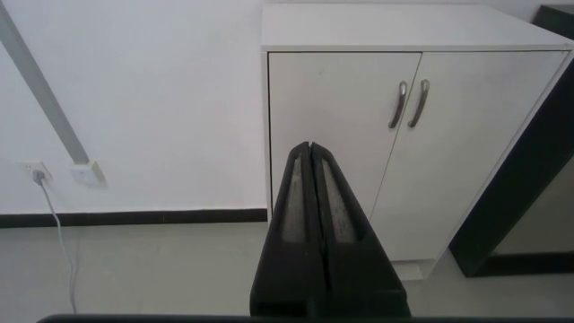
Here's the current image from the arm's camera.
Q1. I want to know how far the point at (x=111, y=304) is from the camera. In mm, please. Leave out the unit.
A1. 816

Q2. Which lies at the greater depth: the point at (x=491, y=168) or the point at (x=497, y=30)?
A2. point at (x=491, y=168)

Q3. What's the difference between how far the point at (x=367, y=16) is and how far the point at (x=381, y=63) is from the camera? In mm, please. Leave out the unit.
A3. 91

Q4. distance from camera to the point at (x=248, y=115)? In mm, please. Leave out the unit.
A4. 745

